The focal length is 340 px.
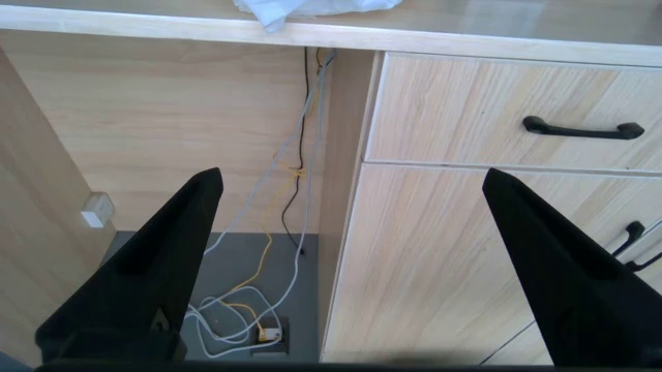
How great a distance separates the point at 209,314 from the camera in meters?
1.060

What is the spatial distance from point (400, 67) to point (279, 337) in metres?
0.938

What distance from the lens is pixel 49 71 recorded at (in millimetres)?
793

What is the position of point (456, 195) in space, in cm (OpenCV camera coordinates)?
(15.0, 0.0, 42.3)

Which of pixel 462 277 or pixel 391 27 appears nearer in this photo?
pixel 391 27

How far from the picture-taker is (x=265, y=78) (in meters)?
0.823

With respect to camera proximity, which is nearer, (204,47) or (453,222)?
(453,222)

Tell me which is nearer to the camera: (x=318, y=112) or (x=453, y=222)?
(x=453, y=222)

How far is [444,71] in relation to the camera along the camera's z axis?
0.976 feet

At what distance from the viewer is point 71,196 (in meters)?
0.966

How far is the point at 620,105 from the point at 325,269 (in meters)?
0.563

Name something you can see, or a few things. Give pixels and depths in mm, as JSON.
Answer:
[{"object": "cabinet", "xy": [465, 238], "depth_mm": 493}]

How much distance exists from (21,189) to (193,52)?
518 mm

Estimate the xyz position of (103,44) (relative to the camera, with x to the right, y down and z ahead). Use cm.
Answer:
(-50.7, -33.4, 75.7)

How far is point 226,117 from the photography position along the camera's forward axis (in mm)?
899

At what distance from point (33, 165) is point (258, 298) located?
0.685 metres

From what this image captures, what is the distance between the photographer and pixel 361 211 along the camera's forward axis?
43.6 cm

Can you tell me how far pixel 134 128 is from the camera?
91.3 centimetres
